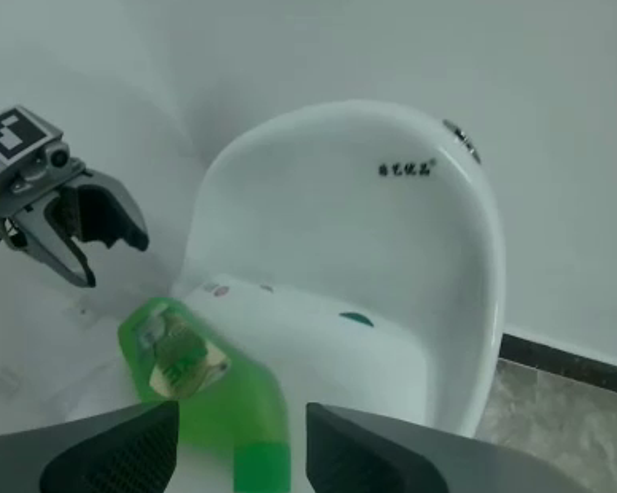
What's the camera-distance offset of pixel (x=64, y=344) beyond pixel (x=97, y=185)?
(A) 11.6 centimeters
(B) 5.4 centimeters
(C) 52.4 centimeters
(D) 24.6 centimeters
(D)
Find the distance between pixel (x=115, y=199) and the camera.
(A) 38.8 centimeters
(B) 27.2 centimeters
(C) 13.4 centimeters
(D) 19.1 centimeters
(D)
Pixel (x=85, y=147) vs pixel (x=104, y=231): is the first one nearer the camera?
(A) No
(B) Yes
(A)
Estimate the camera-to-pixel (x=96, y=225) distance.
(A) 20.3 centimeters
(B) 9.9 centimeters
(A)
